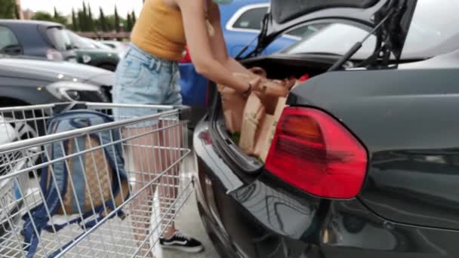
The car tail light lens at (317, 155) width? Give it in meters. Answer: Approx. 0.346 meters
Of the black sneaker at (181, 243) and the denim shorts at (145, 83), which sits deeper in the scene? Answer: The black sneaker
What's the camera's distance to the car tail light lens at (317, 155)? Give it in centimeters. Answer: Approx. 154.1 centimeters
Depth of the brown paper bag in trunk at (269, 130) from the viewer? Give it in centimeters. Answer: Approx. 200.4 centimeters
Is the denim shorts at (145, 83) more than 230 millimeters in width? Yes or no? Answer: Yes
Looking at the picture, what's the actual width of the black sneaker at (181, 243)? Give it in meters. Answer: Approx. 0.091 meters
